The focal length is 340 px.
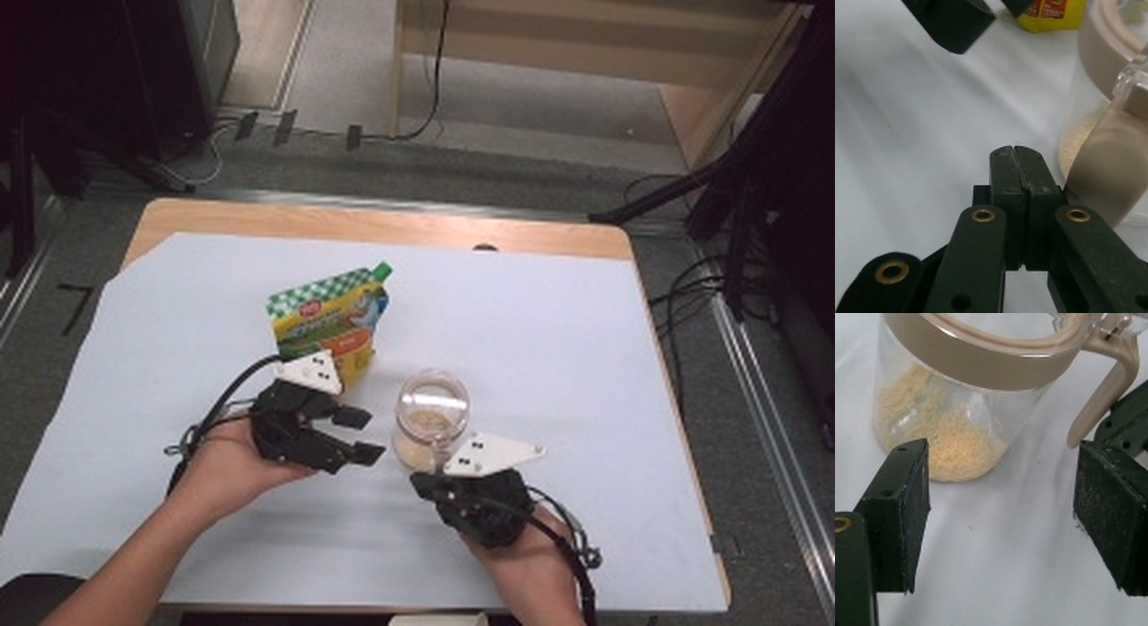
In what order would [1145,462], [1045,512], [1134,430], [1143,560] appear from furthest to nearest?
[1145,462]
[1045,512]
[1134,430]
[1143,560]

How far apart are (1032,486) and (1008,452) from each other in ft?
0.080

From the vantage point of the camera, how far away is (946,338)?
0.096 metres

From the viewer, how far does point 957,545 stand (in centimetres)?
16.8

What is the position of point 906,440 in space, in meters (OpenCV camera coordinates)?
(-0.038, -0.013, 0.150)

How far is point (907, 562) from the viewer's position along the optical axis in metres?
0.076

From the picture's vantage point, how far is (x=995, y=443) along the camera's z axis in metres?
0.156

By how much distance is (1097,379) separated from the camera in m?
0.262

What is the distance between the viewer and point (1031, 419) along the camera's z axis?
22.2 centimetres

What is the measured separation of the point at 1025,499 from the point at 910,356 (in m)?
0.110

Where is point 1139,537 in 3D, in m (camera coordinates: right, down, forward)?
(0.032, 0.015, 0.076)

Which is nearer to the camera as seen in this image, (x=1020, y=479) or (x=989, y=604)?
(x=989, y=604)

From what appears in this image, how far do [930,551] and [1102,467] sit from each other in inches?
3.91

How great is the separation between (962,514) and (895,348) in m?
0.092

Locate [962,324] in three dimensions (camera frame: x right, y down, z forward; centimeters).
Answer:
(-0.8, -4.2, 9.7)

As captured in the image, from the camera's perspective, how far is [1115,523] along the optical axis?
0.083 metres

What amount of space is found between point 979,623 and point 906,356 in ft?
0.387

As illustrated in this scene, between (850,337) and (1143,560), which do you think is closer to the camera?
(1143,560)

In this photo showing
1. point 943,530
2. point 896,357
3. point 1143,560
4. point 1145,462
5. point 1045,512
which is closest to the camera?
point 1143,560

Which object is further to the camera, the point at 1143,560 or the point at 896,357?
the point at 896,357

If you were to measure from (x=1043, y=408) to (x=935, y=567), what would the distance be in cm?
12.7

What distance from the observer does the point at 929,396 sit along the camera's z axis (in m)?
0.121

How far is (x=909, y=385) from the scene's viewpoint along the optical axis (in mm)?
121
